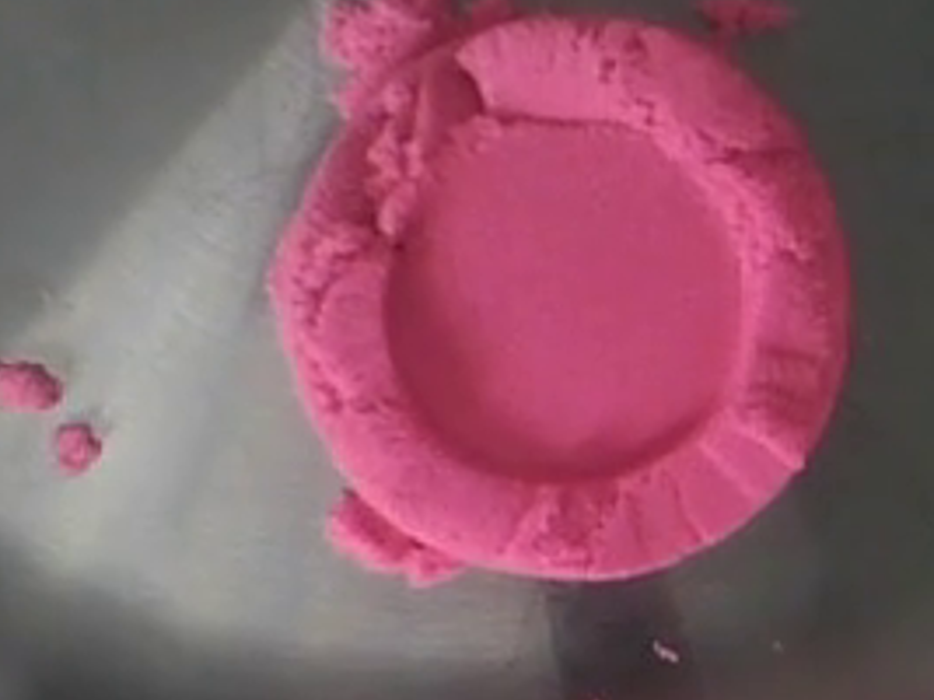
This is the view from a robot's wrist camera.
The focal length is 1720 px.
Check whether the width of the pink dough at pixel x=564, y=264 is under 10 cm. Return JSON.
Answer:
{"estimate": true}
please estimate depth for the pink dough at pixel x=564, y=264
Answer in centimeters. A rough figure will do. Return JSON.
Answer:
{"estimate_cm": 19}
